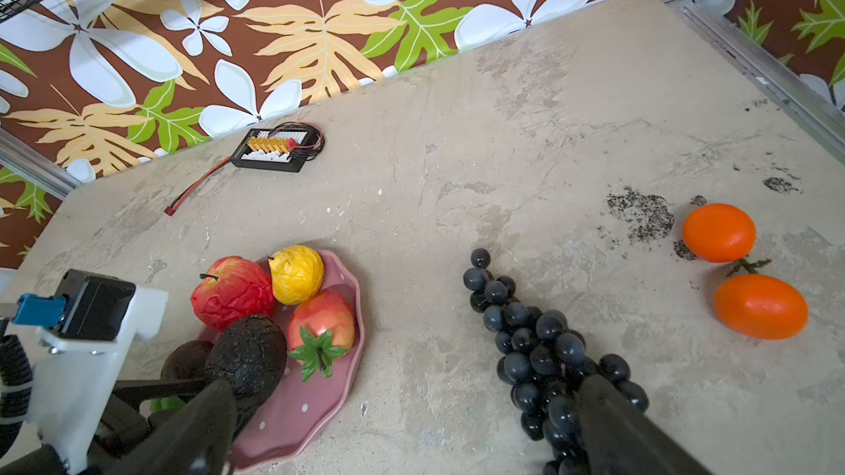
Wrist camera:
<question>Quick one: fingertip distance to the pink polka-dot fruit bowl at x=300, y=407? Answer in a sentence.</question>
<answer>Measured from the fingertips, the pink polka-dot fruit bowl at x=300, y=407 is 26.0 cm away.</answer>
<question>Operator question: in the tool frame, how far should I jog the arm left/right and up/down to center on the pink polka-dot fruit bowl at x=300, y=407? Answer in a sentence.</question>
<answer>In the gripper's frame, pointing the fingers straight at the pink polka-dot fruit bowl at x=300, y=407 calls for a shift of 9.3 cm left and 20.0 cm down.</answer>
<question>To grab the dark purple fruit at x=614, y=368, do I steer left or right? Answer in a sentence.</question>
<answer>The lateral correction needed for the dark purple fruit at x=614, y=368 is to the right.</answer>
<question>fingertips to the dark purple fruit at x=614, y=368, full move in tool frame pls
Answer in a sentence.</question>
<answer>In the gripper's frame, the offset from the fingertips to the dark purple fruit at x=614, y=368 is 13.5 cm right, 9.9 cm down and 9.3 cm forward.</answer>
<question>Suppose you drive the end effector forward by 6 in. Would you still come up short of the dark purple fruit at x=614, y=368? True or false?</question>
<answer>false</answer>
